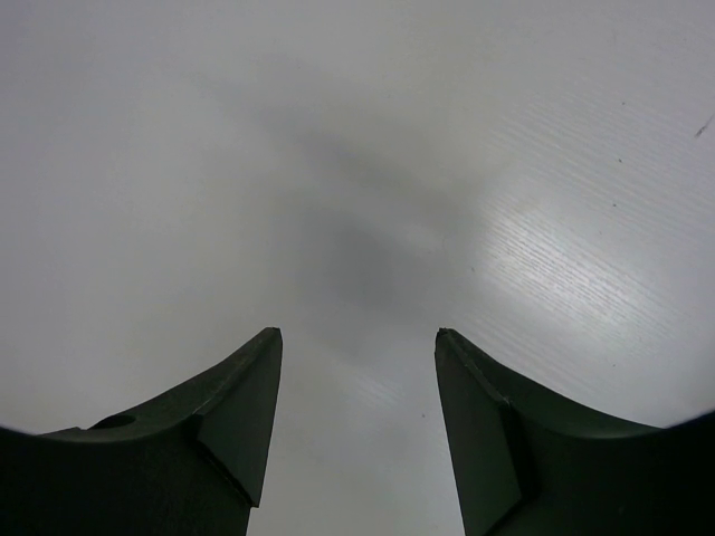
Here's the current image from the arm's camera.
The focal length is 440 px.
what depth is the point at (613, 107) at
26.0 cm
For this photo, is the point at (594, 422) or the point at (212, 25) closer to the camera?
the point at (594, 422)
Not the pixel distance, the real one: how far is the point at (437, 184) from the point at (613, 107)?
11.3 cm
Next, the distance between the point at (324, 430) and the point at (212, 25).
29.9 cm
